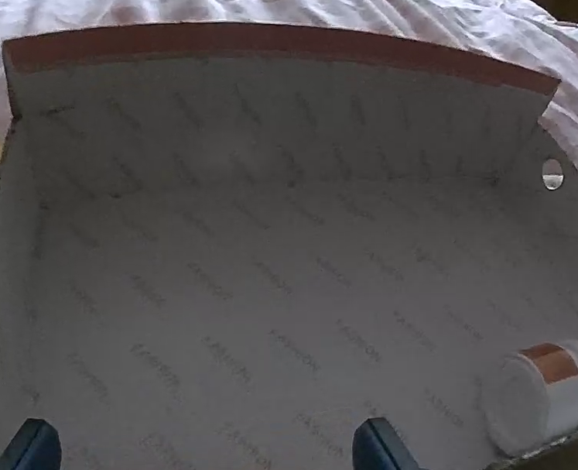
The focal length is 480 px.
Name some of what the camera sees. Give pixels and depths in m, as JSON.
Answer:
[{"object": "white-lined cardboard box", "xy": [286, 259], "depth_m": 0.216}]

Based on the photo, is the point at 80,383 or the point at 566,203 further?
the point at 566,203

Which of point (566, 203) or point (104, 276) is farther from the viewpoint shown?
point (566, 203)

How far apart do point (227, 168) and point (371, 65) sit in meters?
0.086

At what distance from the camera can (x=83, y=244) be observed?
199mm

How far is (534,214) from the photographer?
0.879ft

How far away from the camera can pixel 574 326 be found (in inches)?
8.95

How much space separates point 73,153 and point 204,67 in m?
0.070

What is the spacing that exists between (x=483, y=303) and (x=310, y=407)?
0.109 m

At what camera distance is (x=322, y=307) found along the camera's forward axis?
203mm

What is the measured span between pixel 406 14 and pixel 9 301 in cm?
47.8

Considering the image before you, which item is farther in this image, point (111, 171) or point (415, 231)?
point (415, 231)

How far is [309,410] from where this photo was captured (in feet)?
0.555

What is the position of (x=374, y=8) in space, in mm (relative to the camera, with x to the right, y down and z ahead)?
(96, -236, 452)

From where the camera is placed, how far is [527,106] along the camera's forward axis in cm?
24.3

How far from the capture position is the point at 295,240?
8.85 inches

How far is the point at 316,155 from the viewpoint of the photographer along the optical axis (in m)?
0.242

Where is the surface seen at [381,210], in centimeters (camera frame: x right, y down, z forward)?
(5.0, -1.3, 25.1)
